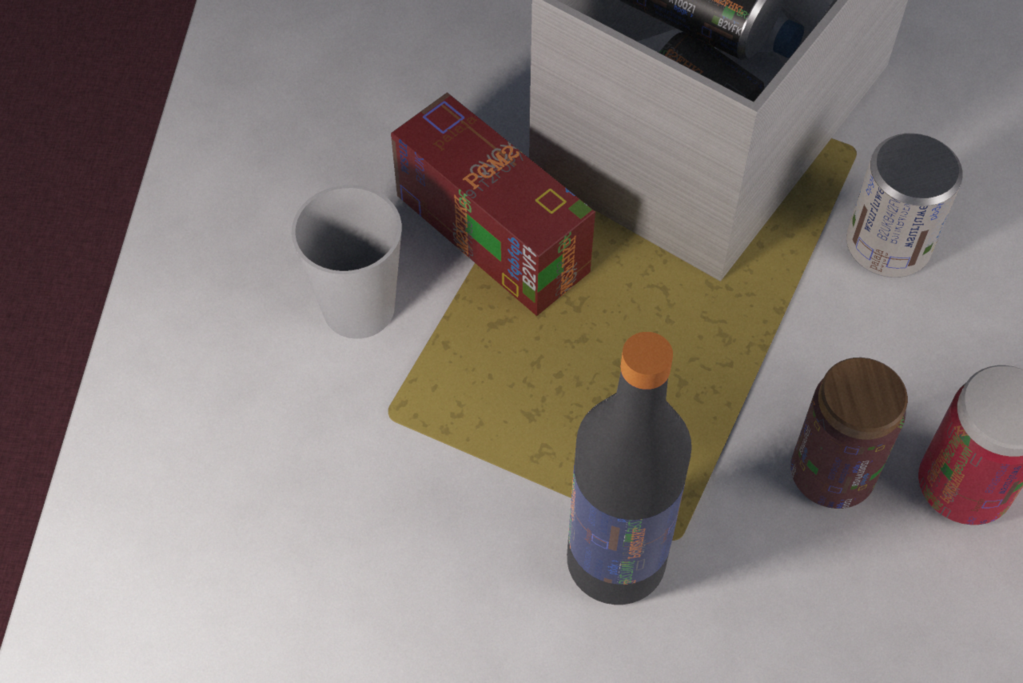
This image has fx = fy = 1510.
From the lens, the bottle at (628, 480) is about 1.0 meters away.
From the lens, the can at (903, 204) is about 1.2 meters away.
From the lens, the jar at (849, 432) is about 1.1 meters away.
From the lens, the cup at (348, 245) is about 1.2 meters away.
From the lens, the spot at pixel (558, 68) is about 1.2 meters away.
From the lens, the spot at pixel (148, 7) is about 2.4 meters away.
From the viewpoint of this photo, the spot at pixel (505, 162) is 1.2 meters away.
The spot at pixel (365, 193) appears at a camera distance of 1.2 meters.
